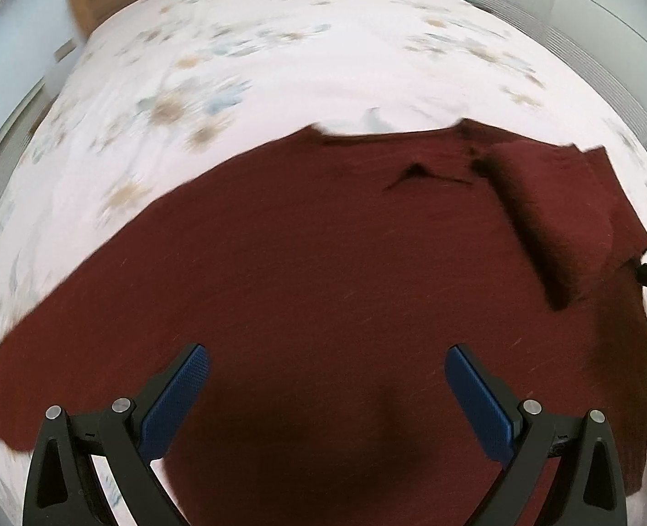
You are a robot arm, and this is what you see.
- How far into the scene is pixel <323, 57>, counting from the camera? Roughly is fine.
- Relative to the camera, pixel <323, 57> sits at a depth of 31 cm.
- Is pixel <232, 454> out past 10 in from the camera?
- no
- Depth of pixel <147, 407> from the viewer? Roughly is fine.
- Pixel <147, 407> has a depth from the camera of 6 cm.
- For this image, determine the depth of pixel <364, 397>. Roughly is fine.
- From the lens, pixel <364, 397> is about 15 cm away.
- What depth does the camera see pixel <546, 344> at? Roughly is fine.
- Pixel <546, 344> has a depth from the camera of 15 cm.
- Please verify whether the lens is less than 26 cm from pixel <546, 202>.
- yes
